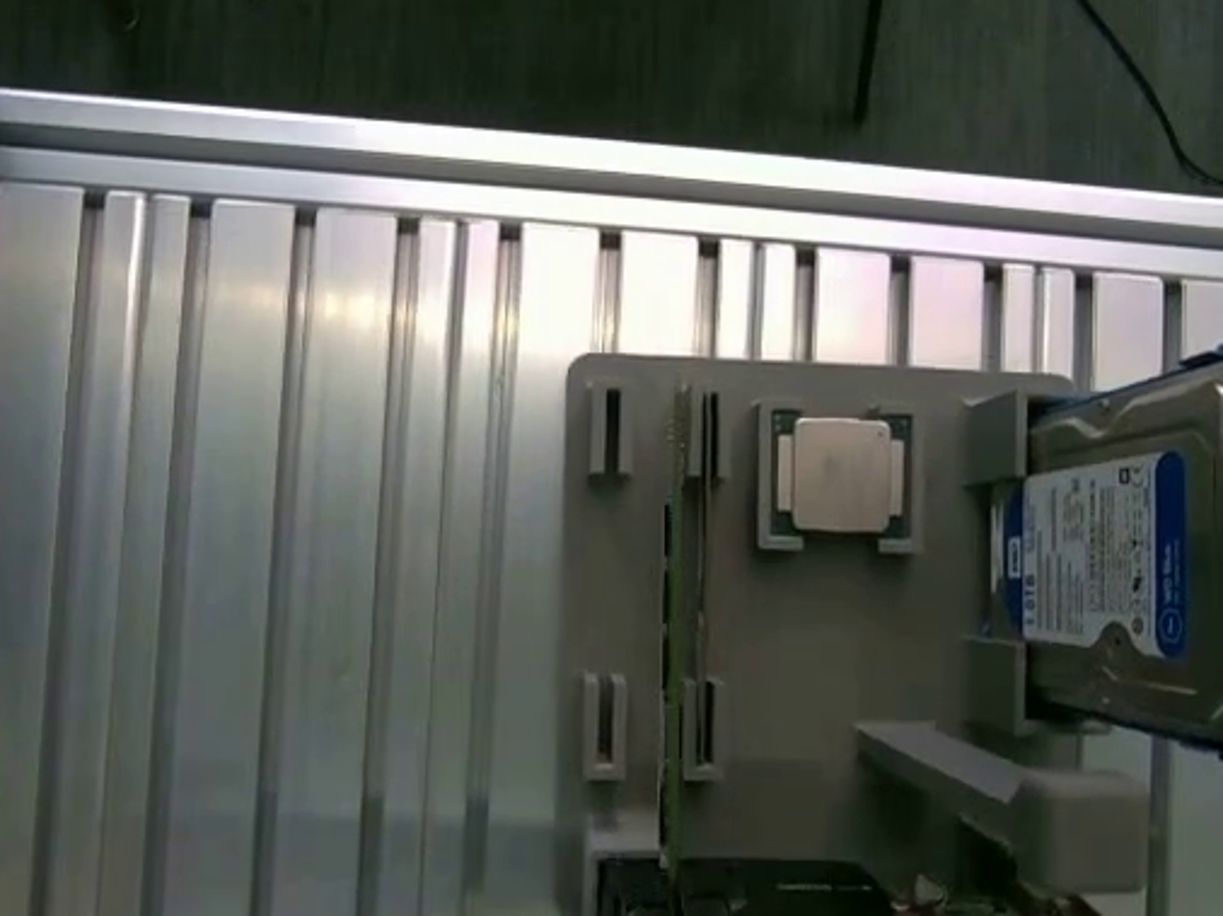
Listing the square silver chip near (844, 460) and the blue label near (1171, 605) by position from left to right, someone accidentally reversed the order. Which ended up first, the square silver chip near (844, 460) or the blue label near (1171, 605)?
the blue label
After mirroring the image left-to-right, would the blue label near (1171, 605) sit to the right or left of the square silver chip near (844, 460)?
left
